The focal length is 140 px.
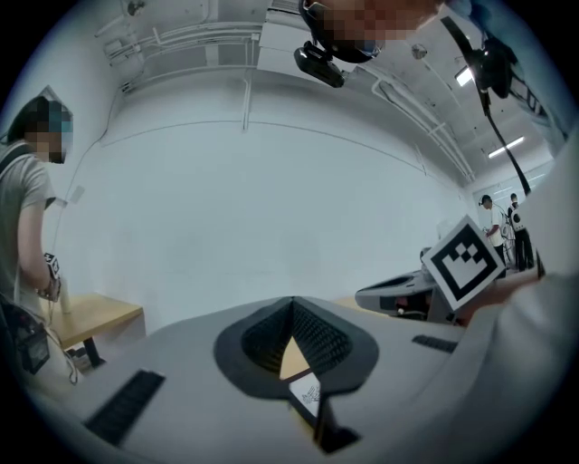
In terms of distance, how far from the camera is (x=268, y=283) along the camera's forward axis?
0.71 m

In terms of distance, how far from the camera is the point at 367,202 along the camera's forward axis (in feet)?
3.07

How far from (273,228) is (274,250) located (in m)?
0.12

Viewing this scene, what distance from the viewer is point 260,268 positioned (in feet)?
2.34

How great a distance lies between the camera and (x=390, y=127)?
119.1cm

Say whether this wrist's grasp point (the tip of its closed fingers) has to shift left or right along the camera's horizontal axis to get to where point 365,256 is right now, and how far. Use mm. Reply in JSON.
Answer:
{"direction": "right", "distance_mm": 519}

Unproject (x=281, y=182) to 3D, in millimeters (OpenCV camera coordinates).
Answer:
(-53, -302, 798)

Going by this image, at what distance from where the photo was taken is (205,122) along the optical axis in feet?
2.36

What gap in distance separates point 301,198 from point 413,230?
3.796ft

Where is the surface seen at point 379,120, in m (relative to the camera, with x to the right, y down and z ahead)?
(1.028, -1.291, 1.152)

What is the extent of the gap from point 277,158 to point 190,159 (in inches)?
21.81

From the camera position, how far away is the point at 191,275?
627 mm

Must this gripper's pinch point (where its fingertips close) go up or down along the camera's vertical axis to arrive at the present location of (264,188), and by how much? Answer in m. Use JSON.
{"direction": "up", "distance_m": 0.308}

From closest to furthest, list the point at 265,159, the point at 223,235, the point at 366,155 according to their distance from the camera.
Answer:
the point at 223,235 → the point at 265,159 → the point at 366,155

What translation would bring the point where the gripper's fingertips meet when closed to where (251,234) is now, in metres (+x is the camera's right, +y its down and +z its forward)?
(-0.218, -0.044, 0.617)

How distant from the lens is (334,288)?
2.616 feet

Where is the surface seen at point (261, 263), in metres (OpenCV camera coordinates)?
(-0.155, 0.167, 0.720)

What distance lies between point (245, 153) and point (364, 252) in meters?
1.02

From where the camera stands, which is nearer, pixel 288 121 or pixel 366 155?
pixel 288 121

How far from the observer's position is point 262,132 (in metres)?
0.81

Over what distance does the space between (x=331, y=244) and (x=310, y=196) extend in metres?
0.33

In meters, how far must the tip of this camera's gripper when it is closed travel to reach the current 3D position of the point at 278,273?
0.65

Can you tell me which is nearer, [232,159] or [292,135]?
[232,159]

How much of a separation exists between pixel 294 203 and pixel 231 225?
15.05 inches

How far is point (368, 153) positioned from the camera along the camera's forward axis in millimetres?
1011

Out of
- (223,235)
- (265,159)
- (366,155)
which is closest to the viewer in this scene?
(223,235)

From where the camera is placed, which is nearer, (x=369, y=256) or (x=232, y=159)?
(x=232, y=159)
